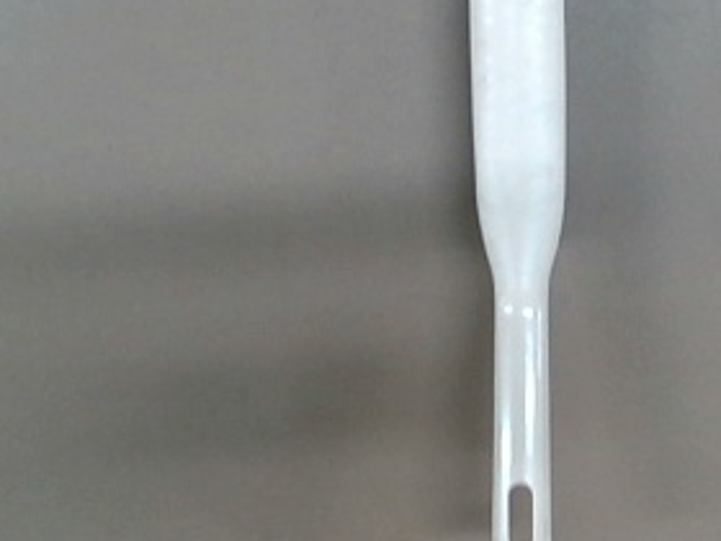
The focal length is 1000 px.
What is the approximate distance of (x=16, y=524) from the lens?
54.8cm

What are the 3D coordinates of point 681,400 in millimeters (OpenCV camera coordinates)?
(155, 63, 471)

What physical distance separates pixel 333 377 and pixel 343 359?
1.1cm

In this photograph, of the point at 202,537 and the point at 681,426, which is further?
the point at 202,537

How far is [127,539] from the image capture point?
539mm

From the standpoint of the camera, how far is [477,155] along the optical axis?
1.358ft

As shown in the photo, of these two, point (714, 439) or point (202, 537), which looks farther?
point (202, 537)

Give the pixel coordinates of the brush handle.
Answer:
(521, 395)

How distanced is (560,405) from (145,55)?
25.8cm

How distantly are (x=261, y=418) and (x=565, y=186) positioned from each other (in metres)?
0.191

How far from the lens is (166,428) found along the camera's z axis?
521 mm

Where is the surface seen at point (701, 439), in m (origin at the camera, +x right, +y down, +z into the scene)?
(0.166, 0.082, 0.473)

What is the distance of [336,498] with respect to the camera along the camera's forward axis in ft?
1.689

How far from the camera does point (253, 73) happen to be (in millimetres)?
469

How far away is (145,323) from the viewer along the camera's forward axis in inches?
20.03

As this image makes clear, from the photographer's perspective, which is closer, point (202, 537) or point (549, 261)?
point (549, 261)

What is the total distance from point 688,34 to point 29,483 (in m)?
0.397

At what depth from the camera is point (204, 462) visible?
1.712 feet
